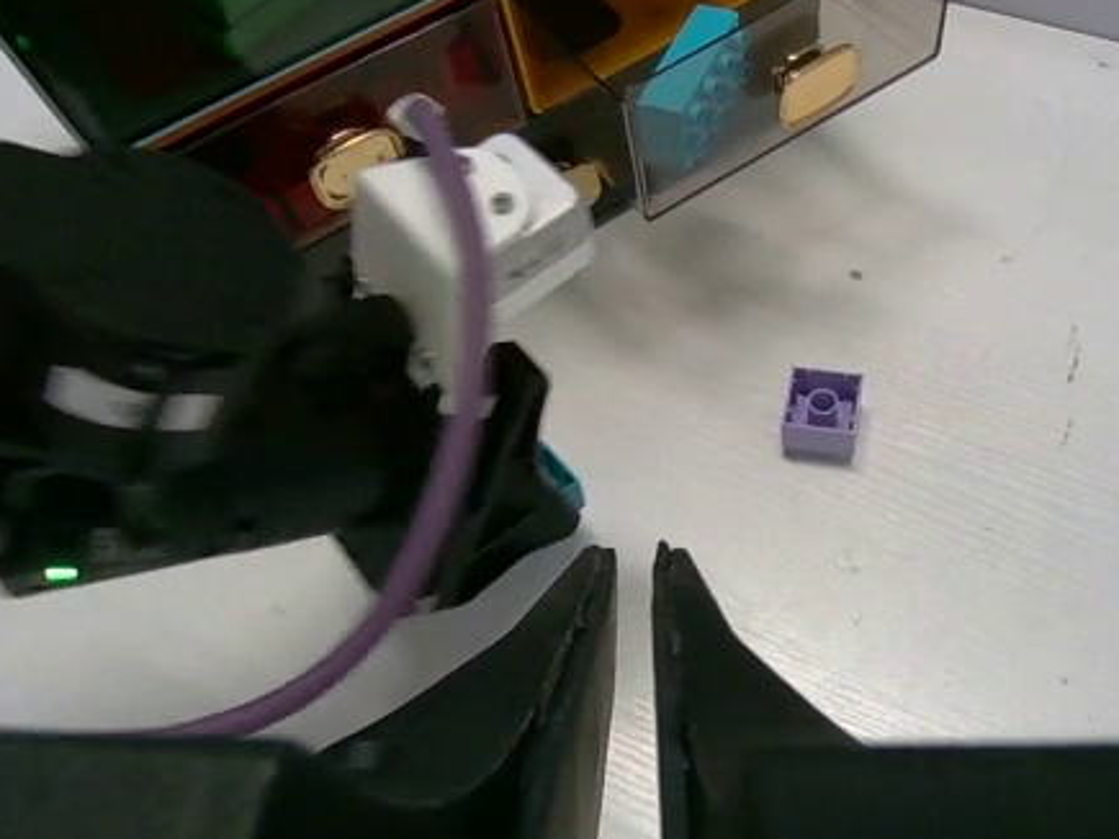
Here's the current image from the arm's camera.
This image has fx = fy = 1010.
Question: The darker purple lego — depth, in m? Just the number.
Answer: 0.446

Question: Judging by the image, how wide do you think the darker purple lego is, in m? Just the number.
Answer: 0.031

